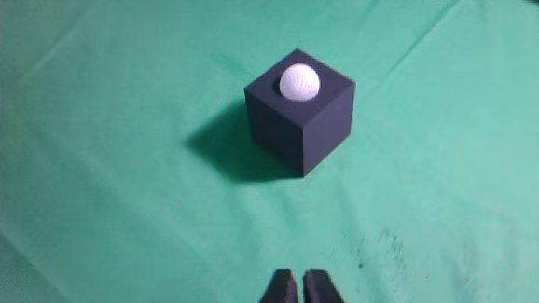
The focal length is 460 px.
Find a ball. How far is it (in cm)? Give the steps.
Pixel: (298, 83)
Endpoints: (279, 82), (320, 82)
Size in pixels = 320 - 279 = 41 px
Actual size: about 4.0 cm
Depth = focal length * actual size / size in pixels = 460 * 4.0 / 41 = 44.9 cm
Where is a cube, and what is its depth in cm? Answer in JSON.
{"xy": [300, 117], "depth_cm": 43.2}
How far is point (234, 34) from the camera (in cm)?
63.4
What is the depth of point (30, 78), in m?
0.58
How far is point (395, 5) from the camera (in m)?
0.67
